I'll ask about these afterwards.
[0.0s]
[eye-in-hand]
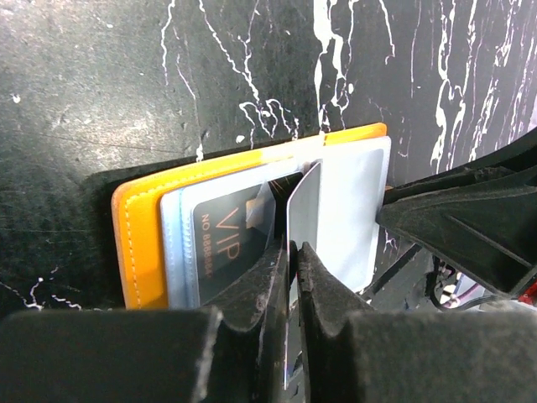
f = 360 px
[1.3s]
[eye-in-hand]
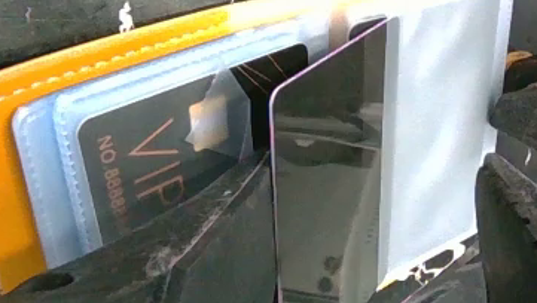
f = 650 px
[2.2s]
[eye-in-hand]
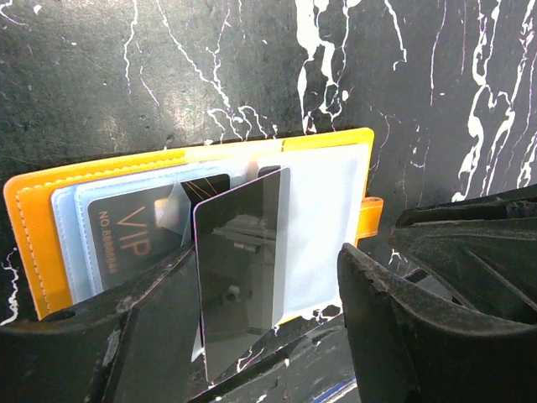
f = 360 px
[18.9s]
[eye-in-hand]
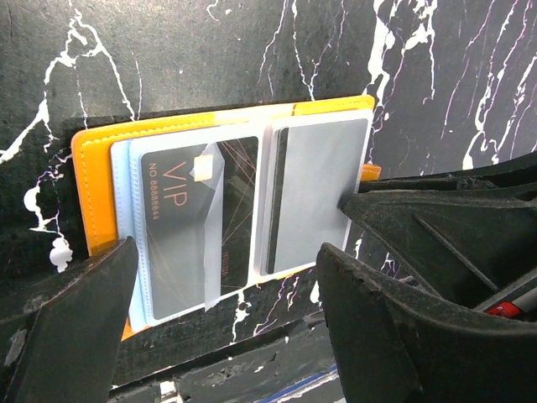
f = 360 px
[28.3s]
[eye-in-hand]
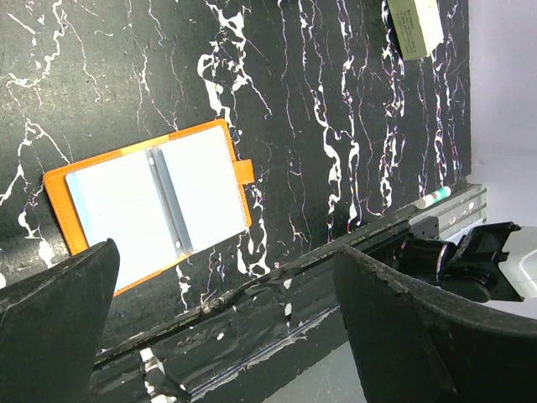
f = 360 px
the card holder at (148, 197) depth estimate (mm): 272
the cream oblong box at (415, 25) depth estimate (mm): 469
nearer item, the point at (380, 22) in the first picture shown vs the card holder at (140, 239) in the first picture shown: card holder at (140, 239) in the first picture shown
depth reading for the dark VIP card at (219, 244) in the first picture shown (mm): 129
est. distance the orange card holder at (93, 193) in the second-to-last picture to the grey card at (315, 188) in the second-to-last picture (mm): 112
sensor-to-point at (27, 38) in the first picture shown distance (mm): 84
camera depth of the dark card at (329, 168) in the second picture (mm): 157
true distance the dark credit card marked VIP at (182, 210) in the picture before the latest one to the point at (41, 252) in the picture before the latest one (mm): 58
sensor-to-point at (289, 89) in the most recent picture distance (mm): 376
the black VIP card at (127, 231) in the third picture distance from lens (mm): 130
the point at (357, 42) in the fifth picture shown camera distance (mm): 443
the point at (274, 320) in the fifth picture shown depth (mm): 392
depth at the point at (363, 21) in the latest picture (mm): 448
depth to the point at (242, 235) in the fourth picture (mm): 179
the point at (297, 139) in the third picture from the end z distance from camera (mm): 164
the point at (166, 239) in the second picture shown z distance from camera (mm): 95
